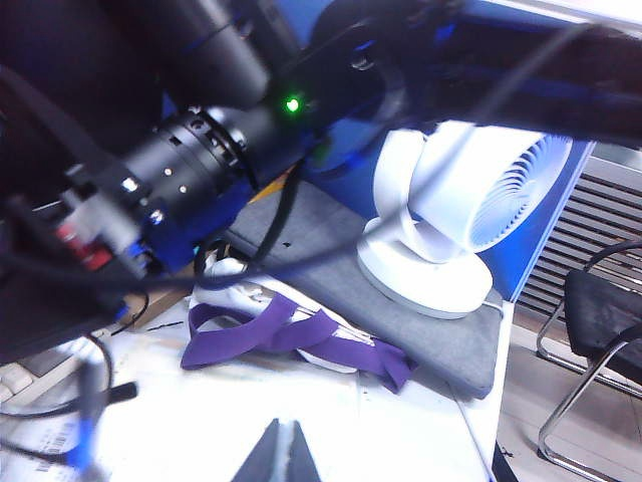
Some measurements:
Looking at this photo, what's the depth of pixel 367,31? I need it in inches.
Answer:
7.3 inches
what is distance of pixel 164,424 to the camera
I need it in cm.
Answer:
43.9 centimeters
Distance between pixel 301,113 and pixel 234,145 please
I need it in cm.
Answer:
3.4 centimeters
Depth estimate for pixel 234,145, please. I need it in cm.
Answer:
19.9 centimeters
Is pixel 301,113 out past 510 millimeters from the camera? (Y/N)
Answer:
N
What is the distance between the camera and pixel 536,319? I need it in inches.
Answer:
83.2 inches
